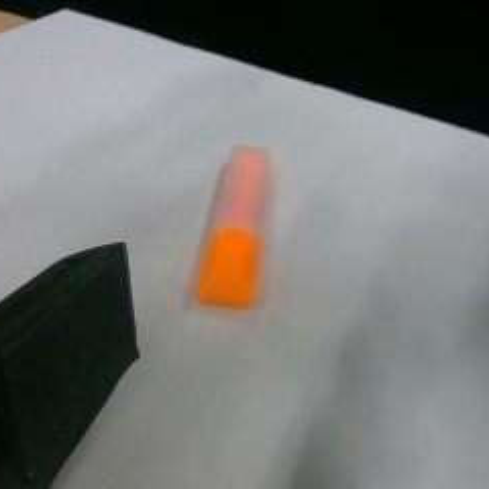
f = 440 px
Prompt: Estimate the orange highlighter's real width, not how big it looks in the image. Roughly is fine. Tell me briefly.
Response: Roughly 26 mm.

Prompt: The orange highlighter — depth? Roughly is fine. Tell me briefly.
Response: About 198 mm.

